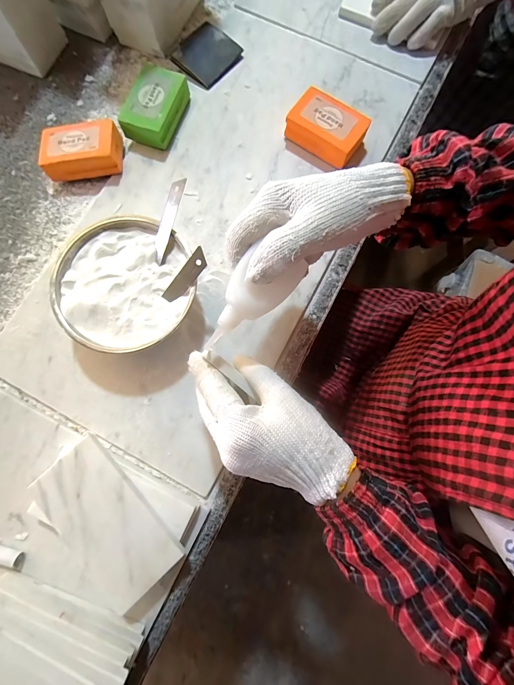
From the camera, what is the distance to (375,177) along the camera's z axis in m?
0.21

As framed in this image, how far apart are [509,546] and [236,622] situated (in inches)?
47.09

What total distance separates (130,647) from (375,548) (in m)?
0.24

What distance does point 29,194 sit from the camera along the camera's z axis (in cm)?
39.3

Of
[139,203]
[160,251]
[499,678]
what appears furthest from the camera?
[139,203]

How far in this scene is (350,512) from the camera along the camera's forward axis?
213 millimetres

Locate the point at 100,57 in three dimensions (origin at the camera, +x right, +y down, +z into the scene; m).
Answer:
(-0.235, -0.429, 0.439)

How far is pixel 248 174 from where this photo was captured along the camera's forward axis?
0.38 metres

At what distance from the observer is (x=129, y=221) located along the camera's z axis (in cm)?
31.8

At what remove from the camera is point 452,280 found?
615mm

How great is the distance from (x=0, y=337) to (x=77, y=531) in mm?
239

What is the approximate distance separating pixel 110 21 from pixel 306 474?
64.7cm

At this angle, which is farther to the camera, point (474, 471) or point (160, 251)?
point (160, 251)

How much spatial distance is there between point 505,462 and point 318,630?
1239 mm

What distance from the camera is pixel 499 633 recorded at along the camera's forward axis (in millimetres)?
198

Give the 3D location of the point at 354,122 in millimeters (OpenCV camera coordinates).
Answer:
(121, -273, 362)

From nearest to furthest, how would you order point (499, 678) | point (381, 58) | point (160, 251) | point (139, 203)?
point (499, 678) < point (160, 251) < point (139, 203) < point (381, 58)

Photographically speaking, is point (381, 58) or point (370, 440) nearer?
point (370, 440)

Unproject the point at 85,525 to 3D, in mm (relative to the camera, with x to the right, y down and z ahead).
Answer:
(-163, 173, 277)

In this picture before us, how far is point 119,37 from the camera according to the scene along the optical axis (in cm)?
43.8

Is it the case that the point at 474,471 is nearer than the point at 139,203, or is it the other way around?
the point at 474,471

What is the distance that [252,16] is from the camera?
1.448 ft

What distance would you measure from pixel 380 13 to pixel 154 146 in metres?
0.37
